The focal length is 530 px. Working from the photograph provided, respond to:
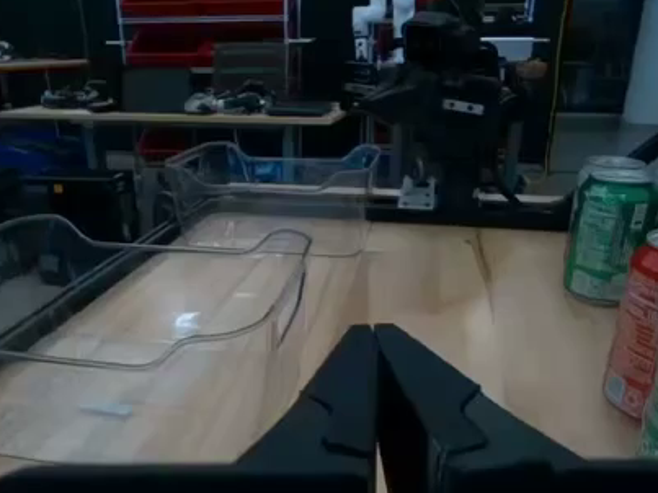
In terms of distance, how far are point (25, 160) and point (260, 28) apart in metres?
1.722

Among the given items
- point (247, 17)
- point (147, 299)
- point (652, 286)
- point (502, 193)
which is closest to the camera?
point (652, 286)

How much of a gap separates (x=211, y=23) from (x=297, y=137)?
1.233 metres

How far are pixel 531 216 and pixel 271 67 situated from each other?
2.919 meters

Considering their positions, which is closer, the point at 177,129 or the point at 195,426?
the point at 195,426

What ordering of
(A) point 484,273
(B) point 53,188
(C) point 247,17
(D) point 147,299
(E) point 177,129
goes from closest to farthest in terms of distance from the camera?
(D) point 147,299
(A) point 484,273
(B) point 53,188
(E) point 177,129
(C) point 247,17

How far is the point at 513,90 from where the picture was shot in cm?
84.8

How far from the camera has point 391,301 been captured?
1.739ft

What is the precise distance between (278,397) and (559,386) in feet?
0.688

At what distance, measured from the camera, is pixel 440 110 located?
1.860 ft

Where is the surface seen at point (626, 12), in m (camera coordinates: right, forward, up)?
(2.536, 4.574, 2.000)

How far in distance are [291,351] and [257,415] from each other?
8.6cm

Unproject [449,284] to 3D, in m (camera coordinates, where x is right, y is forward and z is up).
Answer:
(0.128, 0.564, -0.041)

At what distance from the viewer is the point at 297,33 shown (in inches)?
143.23

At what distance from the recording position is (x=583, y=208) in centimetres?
51.8

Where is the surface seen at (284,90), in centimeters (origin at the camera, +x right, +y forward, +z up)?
(-28.1, 336.8, 98.6)

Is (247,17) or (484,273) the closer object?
(484,273)

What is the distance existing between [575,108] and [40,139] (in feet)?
14.470

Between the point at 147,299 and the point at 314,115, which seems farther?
the point at 314,115

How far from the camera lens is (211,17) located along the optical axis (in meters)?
3.520

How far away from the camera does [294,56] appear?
3.497 metres

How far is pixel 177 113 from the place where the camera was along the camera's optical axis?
2848 millimetres

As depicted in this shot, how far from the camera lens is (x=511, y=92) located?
826mm
